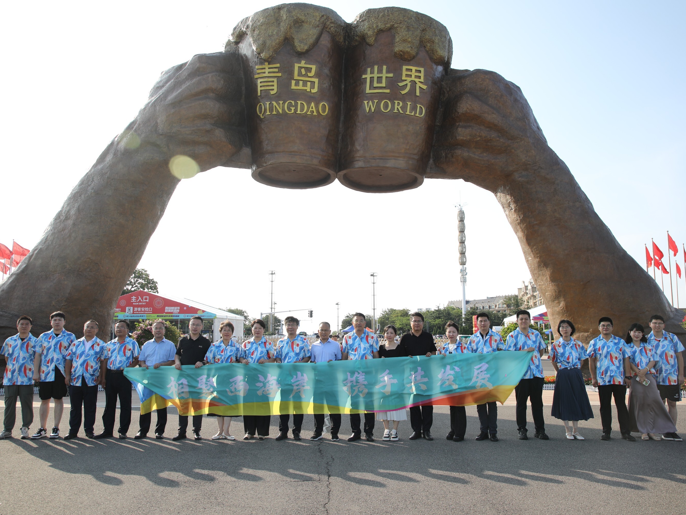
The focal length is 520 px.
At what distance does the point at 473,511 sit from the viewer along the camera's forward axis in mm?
3862

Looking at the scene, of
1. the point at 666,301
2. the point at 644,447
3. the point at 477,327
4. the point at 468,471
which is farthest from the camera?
the point at 666,301

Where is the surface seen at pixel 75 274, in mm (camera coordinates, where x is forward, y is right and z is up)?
(10104, -5201, -337)

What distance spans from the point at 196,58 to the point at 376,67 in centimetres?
386

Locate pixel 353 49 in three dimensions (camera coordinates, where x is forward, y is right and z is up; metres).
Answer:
(10.97, 0.23, 4.41)

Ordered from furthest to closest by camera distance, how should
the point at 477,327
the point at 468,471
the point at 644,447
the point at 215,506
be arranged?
1. the point at 477,327
2. the point at 644,447
3. the point at 468,471
4. the point at 215,506

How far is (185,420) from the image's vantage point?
643 centimetres

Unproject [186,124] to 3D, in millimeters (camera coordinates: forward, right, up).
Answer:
(10799, -3262, 2764)

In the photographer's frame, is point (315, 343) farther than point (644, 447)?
Yes

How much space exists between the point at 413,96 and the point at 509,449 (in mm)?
7392

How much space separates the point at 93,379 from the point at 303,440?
2.78 metres

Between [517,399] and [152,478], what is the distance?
4.35 m

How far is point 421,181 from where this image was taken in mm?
11713

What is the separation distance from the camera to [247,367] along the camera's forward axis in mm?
6611

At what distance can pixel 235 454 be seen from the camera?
5560mm

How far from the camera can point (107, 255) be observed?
10350mm

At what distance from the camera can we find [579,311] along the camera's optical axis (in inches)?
417

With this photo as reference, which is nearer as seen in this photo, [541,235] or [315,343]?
[315,343]

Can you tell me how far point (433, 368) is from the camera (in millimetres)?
6530

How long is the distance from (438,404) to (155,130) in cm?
814

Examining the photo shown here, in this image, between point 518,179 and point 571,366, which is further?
point 518,179

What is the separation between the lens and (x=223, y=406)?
21.1 feet

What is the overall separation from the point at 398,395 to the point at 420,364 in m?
0.48
